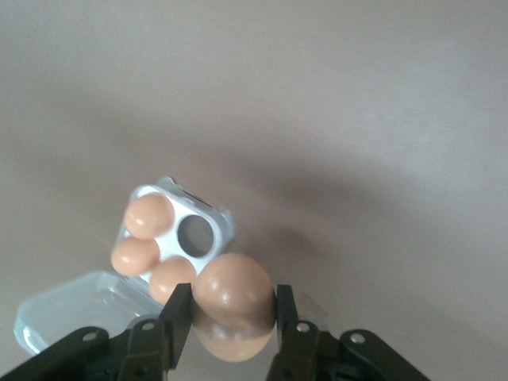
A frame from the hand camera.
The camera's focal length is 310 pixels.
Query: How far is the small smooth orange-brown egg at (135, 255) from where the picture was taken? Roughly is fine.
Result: It's about 28cm away.
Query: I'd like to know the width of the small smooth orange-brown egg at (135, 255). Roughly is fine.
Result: 4cm wide.
